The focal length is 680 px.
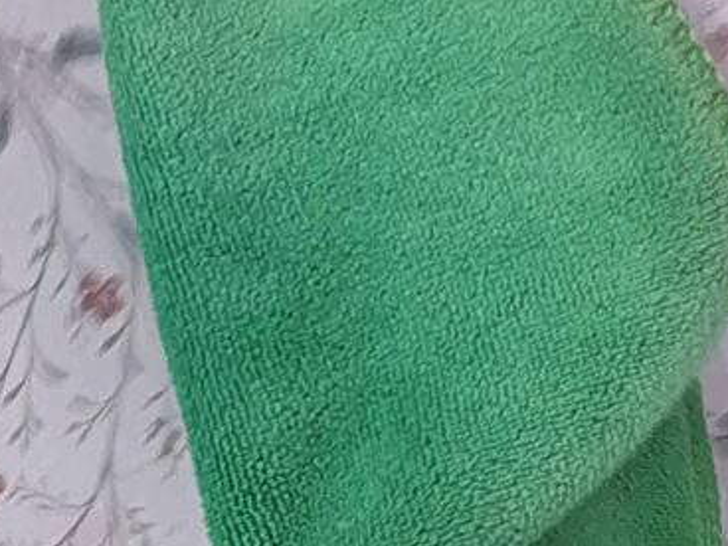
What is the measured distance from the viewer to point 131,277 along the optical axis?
0.192m

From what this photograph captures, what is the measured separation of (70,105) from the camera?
203 mm

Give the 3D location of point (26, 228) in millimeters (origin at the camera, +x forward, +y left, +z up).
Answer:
(196, 106, 16)

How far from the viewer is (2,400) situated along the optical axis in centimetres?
18.5

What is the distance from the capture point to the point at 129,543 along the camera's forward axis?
0.177 meters

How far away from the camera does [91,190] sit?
0.197m

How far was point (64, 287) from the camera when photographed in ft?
0.629

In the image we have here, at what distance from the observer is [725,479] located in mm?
180

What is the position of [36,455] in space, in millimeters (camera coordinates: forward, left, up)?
(182, 99, -55)

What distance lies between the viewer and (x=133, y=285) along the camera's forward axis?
0.628 feet

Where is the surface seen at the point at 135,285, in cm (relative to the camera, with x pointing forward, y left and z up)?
(19.1, 6.7, -0.3)

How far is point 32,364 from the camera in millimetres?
187
